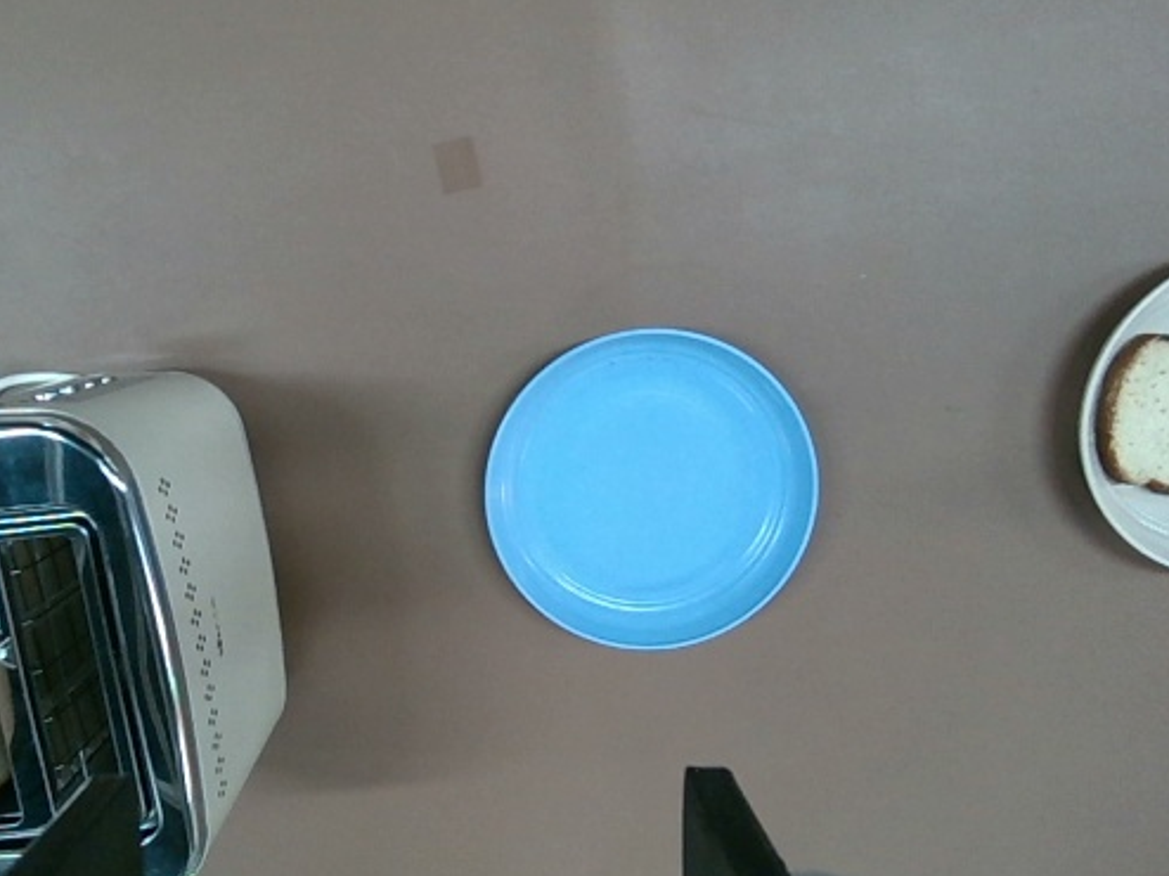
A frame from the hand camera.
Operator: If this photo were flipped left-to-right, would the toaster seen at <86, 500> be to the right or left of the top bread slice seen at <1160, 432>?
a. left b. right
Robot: b
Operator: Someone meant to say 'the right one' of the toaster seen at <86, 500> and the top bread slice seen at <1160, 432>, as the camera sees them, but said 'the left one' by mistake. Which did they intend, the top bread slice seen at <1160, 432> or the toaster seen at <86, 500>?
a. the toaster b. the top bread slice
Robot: b
